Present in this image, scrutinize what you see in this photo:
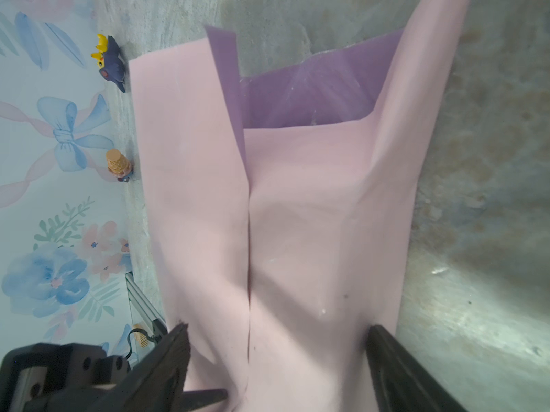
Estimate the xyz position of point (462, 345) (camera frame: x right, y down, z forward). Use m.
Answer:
(0.098, 0.068, 0.117)

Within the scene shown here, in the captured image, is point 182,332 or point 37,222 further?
point 37,222

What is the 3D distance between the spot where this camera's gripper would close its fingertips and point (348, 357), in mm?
27

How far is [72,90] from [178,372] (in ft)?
2.125

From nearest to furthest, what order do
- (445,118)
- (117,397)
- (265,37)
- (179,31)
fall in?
(117,397) → (445,118) → (265,37) → (179,31)

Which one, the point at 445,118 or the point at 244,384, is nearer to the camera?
the point at 445,118

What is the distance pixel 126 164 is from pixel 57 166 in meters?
0.203

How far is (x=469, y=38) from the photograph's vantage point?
97mm

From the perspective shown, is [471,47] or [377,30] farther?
[377,30]

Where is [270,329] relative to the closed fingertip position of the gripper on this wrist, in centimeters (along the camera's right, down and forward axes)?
(-0.6, 0.6, 1.8)

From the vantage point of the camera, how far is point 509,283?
0.101 metres

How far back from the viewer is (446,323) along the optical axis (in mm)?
121

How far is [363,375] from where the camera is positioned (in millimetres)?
99

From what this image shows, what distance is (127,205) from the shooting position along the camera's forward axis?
546 mm

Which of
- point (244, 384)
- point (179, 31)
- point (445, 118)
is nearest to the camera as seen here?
point (445, 118)

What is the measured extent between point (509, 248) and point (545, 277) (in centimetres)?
1.5

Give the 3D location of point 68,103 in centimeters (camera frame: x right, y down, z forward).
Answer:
(-44.0, -20.5, 50.7)

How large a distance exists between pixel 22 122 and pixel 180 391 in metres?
0.627

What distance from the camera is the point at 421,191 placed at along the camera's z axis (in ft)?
0.391

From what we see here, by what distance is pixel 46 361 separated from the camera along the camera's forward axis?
0.134 metres

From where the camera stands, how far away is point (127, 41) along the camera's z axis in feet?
1.271

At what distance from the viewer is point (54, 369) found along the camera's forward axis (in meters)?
0.135

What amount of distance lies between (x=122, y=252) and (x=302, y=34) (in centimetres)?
66.7

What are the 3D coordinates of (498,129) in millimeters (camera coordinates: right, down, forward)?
(95, -30, 96)

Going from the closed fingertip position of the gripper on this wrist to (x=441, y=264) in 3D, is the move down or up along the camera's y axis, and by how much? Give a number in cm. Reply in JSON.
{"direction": "up", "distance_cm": 2.2}

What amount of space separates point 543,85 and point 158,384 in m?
0.172

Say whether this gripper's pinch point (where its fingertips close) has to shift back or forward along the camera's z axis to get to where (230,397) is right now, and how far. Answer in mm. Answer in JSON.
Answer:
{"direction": "forward", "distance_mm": 49}
